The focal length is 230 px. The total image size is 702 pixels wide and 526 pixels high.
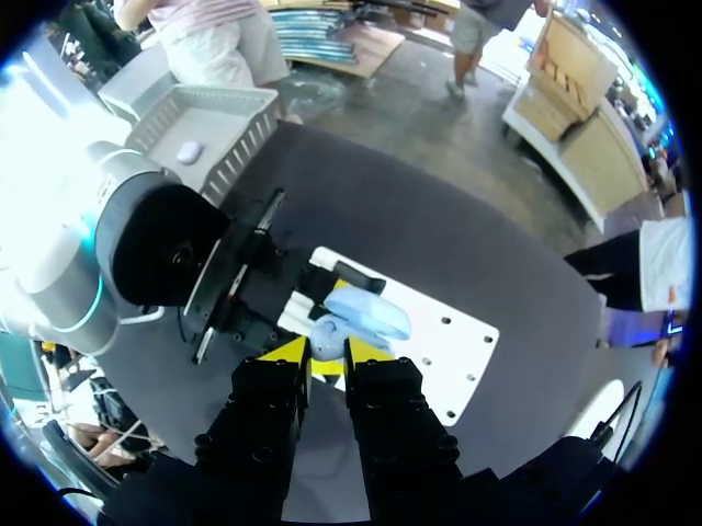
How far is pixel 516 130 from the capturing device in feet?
3.270

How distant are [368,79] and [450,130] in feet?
2.294

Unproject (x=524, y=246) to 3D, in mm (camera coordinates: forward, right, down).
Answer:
(300, 318, -17)

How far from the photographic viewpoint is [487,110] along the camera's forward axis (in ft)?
3.932

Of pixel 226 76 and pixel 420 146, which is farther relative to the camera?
pixel 420 146

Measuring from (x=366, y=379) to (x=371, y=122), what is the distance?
1400 mm

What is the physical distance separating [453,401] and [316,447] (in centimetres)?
20.6

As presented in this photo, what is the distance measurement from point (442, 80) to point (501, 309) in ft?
6.086

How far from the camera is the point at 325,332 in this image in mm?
109

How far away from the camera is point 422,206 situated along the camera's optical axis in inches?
12.61

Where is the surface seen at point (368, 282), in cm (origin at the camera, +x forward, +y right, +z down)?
(26.9, 3.6, 3.1)

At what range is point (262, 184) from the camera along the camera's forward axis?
0.335 metres

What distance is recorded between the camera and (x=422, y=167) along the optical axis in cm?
109.7

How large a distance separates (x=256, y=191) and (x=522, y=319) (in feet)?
1.548

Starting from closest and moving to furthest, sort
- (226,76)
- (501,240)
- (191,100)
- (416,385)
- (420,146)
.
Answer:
(416,385) < (501,240) < (191,100) < (226,76) < (420,146)

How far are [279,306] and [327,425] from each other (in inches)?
7.19

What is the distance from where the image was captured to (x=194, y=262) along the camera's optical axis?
0.381ft

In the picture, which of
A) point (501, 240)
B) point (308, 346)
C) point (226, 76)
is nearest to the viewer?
point (308, 346)

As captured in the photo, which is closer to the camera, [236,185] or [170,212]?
[170,212]

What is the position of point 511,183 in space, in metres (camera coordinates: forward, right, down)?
(1.051, 1.041, -0.432)

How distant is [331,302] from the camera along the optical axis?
115mm

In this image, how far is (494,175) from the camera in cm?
106.8

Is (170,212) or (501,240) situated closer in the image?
(170,212)
